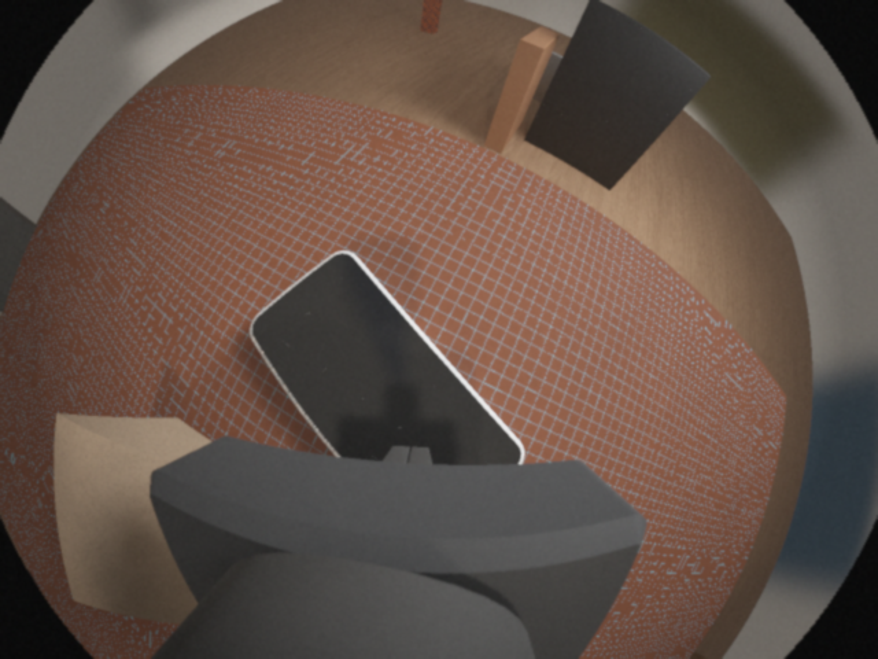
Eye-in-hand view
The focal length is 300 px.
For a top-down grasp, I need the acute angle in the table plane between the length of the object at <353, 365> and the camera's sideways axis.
48°.
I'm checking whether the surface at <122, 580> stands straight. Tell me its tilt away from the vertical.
46°.
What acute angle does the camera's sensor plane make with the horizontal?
16°.
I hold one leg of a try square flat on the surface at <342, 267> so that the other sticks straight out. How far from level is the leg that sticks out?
90°.
